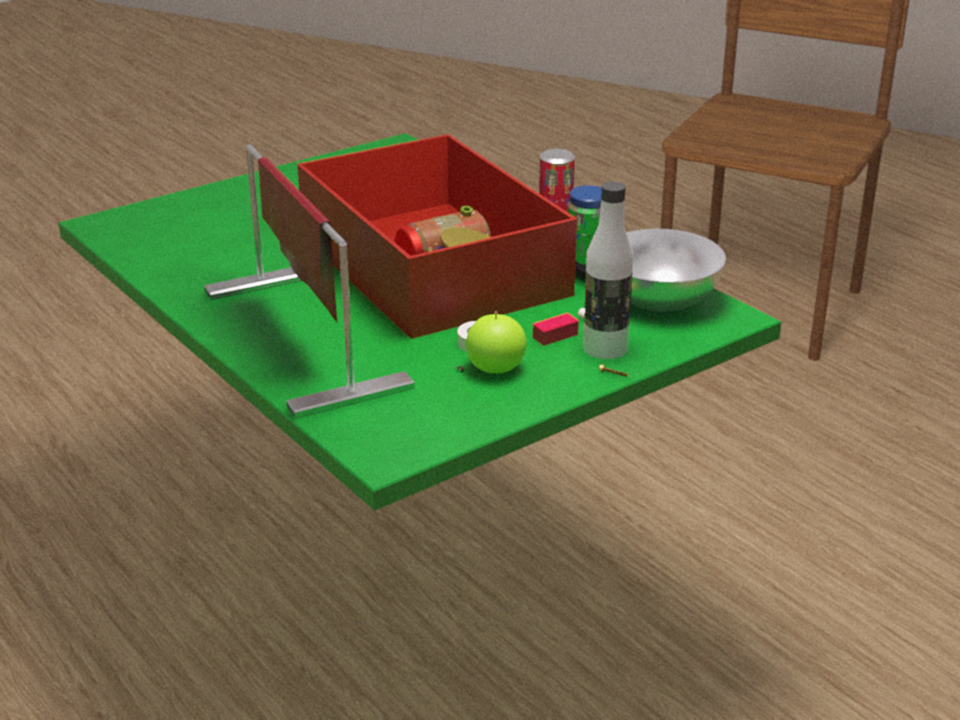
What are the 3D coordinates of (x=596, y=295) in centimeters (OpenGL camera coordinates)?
(15.0, 8.2, -175.0)

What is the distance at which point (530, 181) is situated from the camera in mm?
4083

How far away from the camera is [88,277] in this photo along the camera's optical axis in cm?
352.6

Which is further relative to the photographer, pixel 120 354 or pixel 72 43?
pixel 72 43

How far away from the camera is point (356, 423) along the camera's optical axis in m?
1.655

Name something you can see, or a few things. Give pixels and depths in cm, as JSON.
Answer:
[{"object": "block", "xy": [555, 329], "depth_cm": 181.8}]

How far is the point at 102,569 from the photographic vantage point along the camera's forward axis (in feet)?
8.166

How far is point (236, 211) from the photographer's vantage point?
86.98 inches

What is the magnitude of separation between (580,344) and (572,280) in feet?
0.464

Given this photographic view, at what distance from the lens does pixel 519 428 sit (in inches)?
64.73

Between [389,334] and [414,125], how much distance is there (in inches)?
108.56

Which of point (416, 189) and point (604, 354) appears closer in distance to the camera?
point (604, 354)

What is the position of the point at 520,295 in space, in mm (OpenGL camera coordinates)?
(57, 89, -1898)

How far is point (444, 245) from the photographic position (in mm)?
1912

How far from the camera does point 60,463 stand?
278.7cm

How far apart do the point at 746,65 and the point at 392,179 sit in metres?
2.764

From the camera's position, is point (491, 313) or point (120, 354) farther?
point (120, 354)

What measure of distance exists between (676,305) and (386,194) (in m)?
0.546
